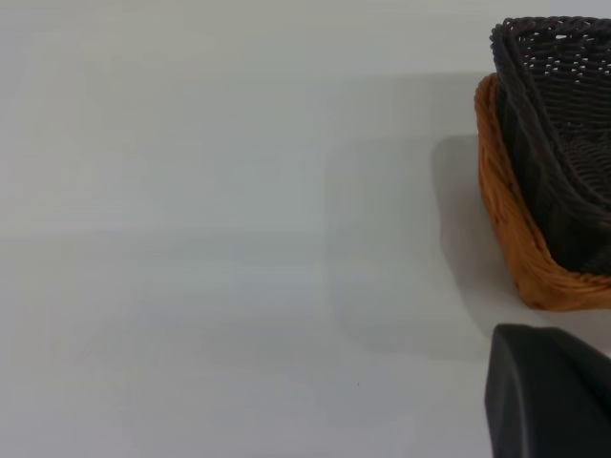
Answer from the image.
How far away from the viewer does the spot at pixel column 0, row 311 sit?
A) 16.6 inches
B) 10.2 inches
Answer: A
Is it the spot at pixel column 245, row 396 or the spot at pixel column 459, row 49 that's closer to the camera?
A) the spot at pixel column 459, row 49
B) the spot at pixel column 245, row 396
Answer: B
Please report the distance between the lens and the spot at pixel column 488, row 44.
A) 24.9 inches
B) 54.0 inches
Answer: A
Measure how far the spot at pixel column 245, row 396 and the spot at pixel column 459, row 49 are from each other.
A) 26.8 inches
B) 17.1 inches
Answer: B
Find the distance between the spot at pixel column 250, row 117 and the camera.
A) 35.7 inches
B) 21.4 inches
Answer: B
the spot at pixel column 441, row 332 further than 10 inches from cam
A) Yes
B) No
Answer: A
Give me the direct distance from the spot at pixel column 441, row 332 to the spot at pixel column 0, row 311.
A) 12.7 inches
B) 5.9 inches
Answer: A
